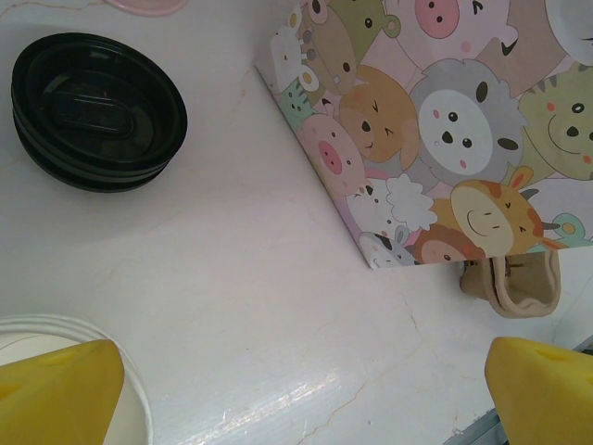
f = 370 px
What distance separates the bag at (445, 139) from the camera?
Estimated at 201 mm.
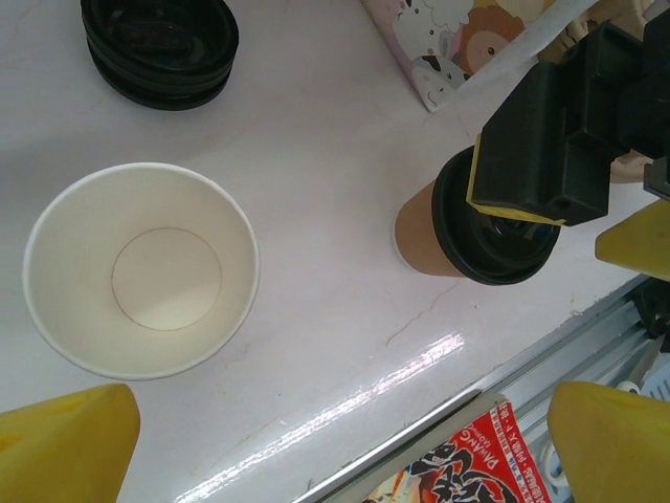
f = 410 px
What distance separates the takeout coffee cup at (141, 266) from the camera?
Estimated at 245 mm.
